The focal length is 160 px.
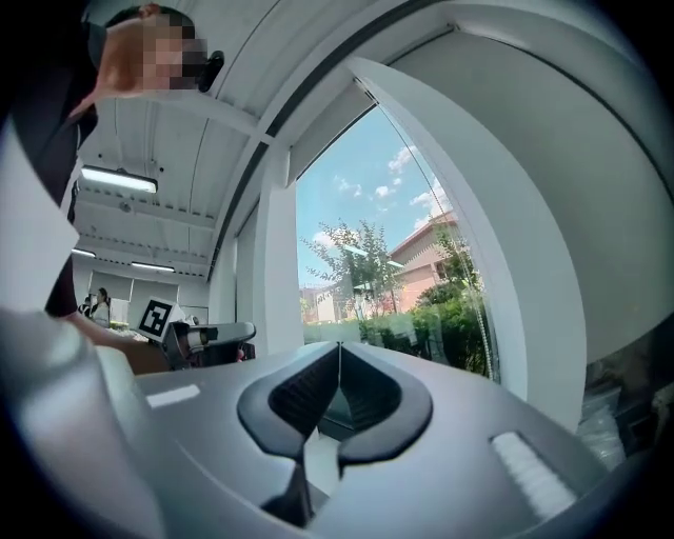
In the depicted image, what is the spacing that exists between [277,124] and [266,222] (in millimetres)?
1140

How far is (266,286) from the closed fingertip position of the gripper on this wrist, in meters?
0.699

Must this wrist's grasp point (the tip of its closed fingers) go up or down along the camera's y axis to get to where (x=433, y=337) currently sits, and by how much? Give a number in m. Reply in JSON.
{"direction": "down", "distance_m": 0.232}

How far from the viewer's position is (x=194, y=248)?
273.2cm

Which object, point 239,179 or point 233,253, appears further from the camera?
point 233,253

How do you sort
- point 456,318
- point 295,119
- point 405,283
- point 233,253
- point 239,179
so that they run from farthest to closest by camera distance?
1. point 233,253
2. point 239,179
3. point 295,119
4. point 405,283
5. point 456,318

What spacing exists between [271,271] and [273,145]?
1179 mm

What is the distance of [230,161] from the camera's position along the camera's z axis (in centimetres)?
138.1

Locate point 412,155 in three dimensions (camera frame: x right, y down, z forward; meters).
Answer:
(0.346, -0.545, 0.659)

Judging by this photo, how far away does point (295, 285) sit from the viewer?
0.813m

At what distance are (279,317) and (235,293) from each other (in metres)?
1.709

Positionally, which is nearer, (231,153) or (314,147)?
(314,147)

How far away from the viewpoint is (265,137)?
44.50 inches

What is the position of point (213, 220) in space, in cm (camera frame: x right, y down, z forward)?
(-212.5, -73.6, 214.8)

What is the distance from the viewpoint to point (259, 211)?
96.7cm

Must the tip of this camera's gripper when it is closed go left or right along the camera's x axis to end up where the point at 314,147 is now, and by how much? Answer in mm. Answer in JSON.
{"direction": "left", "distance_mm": 171}

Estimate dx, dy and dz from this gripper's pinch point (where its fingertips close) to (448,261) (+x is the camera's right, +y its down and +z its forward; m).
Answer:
(0.413, -0.067, 0.440)

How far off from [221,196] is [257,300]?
6.504 ft

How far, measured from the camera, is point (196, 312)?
11.342 ft

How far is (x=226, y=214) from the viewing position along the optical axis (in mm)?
1976

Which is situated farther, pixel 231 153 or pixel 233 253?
pixel 233 253

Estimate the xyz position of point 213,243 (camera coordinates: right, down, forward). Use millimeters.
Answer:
(-2445, -407, 2518)

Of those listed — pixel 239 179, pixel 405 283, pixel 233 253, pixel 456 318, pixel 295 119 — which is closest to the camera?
pixel 456 318

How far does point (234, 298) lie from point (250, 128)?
1.981 meters

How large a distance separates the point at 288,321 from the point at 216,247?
119.37 inches

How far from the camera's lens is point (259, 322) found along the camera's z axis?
693 mm

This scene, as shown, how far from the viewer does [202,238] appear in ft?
8.109
